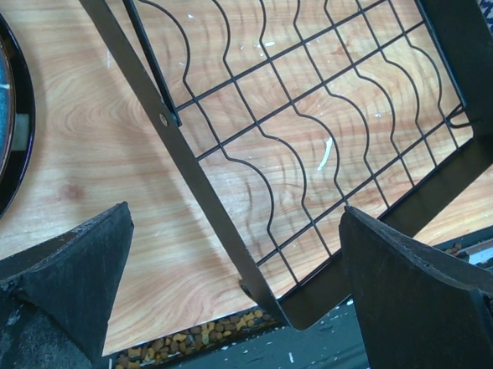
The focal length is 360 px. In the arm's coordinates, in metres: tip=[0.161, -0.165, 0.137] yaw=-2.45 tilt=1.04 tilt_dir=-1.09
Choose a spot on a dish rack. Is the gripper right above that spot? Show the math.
Dish rack: at (322, 84)
Spot straight below the gripper: (176, 212)
Gap right in the image ≈ 0.128 m
Gap up in the image ≈ 0.115 m
Image right, in the arm's axes = (cos(yaw), sin(yaw)) = (cos(-2.45), sin(-2.45)) = (-0.770, -0.638)
Image up, in the arm's axes = (-sin(yaw), cos(yaw)) = (0.638, -0.770)
Move = gap right × image right + gap up × image up = 0.128 × (-0.770, -0.638) + 0.115 × (0.638, -0.770) = (-0.025, -0.170) m
Goal = tip + move = (0.161, -0.165) + (-0.025, -0.170) = (0.136, -0.335) m
Length of the move = √((-0.025)² + (-0.170)²) = 0.172 m
Lined up (within 0.02 m)? 0.172 ≥ 0.02, so no
